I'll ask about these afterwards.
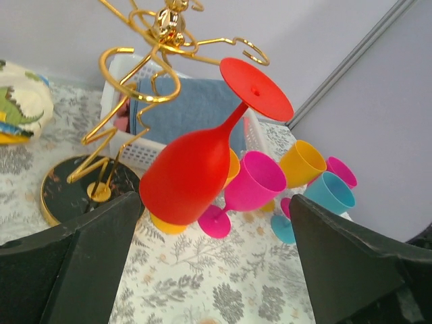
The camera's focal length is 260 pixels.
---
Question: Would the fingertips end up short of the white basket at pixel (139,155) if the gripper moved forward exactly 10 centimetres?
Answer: Yep

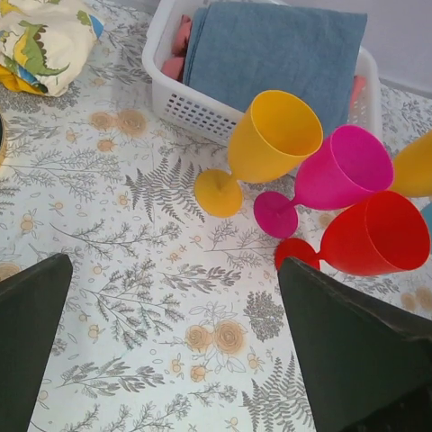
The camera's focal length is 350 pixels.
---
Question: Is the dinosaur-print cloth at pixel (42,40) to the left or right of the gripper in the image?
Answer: Left

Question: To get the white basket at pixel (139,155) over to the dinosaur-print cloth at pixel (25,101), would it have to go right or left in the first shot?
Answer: Left

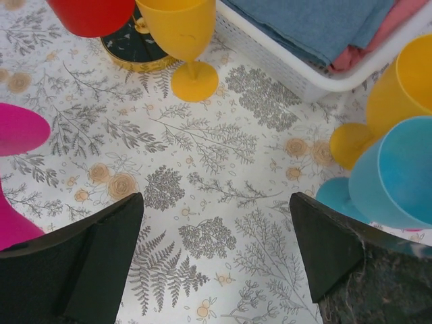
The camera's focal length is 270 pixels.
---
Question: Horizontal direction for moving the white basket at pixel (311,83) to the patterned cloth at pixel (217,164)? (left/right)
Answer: Left

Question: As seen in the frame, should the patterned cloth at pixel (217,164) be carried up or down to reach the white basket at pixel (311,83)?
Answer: Up

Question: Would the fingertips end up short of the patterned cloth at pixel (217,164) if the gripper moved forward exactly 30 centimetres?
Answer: Nope

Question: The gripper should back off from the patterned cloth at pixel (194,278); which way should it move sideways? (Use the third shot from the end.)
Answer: Right

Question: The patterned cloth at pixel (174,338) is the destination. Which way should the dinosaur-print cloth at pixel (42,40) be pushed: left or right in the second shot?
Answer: Right

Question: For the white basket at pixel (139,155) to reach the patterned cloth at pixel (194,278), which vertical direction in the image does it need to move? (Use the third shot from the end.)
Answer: Down

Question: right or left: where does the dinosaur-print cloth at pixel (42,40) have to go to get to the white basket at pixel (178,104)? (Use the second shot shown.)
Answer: Right

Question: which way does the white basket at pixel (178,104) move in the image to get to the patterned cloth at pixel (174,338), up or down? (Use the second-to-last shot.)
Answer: Down

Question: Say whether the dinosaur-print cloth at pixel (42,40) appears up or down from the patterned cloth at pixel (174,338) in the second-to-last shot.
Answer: Up

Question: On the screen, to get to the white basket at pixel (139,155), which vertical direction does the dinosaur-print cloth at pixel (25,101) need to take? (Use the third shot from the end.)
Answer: Down

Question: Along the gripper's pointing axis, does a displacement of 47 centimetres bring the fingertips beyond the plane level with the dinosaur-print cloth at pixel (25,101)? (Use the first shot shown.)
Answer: Yep

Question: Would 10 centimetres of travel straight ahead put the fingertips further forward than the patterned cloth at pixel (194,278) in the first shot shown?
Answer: Yep

